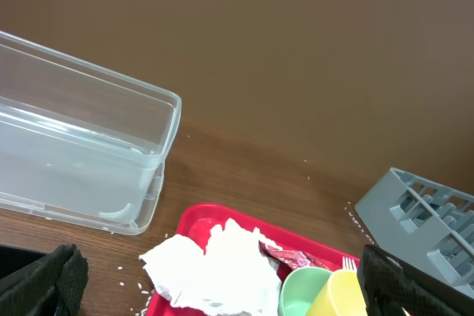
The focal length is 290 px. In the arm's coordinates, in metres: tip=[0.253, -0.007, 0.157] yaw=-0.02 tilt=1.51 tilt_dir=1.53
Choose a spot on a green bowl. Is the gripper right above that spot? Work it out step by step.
Green bowl: at (306, 279)
Spot straight below the gripper: below the image
Gap right in the image ≈ 0.149 m
Gap up in the image ≈ 0.130 m
Image right, in the arm's axes = (cos(yaw), sin(yaw)) = (cos(-0.02), sin(-0.02)) = (1.000, -0.020)
Image up, in the arm's axes = (-sin(yaw), cos(yaw)) = (0.020, 1.000)
Move = gap right * image right + gap up * image up = 0.149 * (1.000, -0.020) + 0.130 * (0.020, 1.000) = (0.152, 0.127) m
Target = tip + move = (0.253, -0.007) + (0.152, 0.127) = (0.405, 0.120) m
Length of the move = sqrt(0.152^2 + 0.127^2) = 0.198 m
Lined up (within 0.02 m)? 0.198 >= 0.02, so no
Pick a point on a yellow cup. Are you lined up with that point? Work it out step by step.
Yellow cup: at (326, 304)
Spot straight below the gripper: below the image
Gap right in the image ≈ 0.136 m
Gap up in the image ≈ 0.081 m
Image right, in the arm's axes = (cos(yaw), sin(yaw)) = (cos(-0.02), sin(-0.02)) = (1.000, -0.020)
Image up, in the arm's axes = (-sin(yaw), cos(yaw)) = (0.020, 1.000)
Move = gap right * image right + gap up * image up = 0.136 * (1.000, -0.020) + 0.081 * (0.020, 1.000) = (0.138, 0.078) m
Target = tip + move = (0.253, -0.007) + (0.138, 0.078) = (0.391, 0.071) m
Length of the move = sqrt(0.138^2 + 0.078^2) = 0.159 m
Lined up (within 0.02 m)? 0.159 >= 0.02, so no
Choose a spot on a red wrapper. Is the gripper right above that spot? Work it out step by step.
Red wrapper: at (298, 259)
Spot straight below the gripper: below the image
Gap right in the image ≈ 0.156 m
Gap up in the image ≈ 0.168 m
Image right, in the arm's axes = (cos(yaw), sin(yaw)) = (cos(-0.02), sin(-0.02)) = (1.000, -0.020)
Image up, in the arm's axes = (-sin(yaw), cos(yaw)) = (0.020, 1.000)
Move = gap right * image right + gap up * image up = 0.156 * (1.000, -0.020) + 0.168 * (0.020, 1.000) = (0.159, 0.165) m
Target = tip + move = (0.253, -0.007) + (0.159, 0.165) = (0.412, 0.158) m
Length of the move = sqrt(0.159^2 + 0.165^2) = 0.229 m
Lined up (within 0.02 m)? 0.229 >= 0.02, so no
